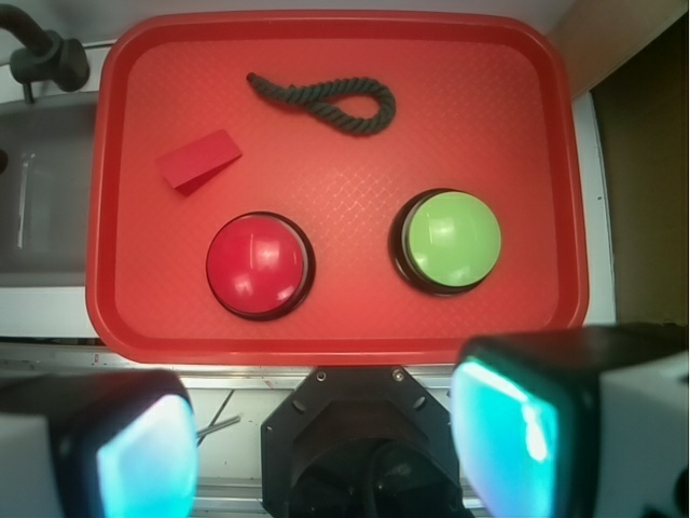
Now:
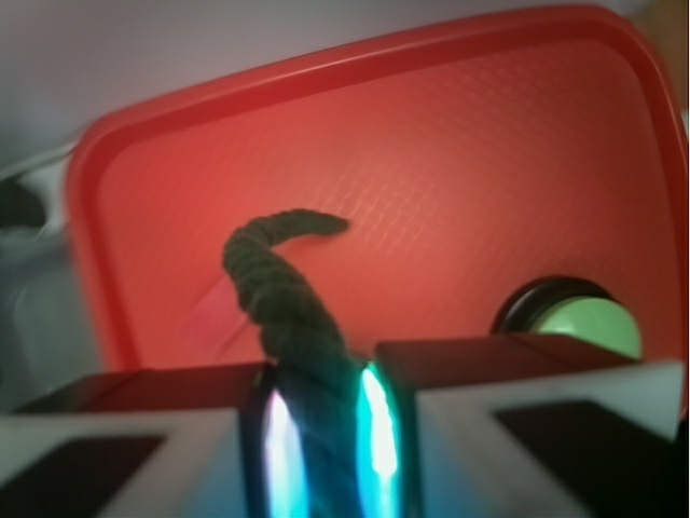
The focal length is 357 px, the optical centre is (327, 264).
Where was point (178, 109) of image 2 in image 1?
[211, 23]
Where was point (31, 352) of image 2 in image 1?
[30, 181]
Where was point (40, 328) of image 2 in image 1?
[46, 162]
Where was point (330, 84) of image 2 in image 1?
[321, 33]
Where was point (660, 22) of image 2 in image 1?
[570, 38]
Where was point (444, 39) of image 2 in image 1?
[406, 20]
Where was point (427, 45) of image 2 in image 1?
[393, 21]
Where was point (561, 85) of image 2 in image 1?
[485, 70]
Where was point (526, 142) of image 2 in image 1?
[453, 101]
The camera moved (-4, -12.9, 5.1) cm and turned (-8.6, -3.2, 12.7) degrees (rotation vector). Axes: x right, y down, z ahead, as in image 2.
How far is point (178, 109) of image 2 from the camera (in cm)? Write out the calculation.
In image 1: (211, 23)
Lens distortion: too large to triangulate
Depth ≈ 22.1 cm
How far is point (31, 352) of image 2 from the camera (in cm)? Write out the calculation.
In image 1: (30, 181)
Lens distortion: too large to triangulate
Depth ≈ 25.5 cm
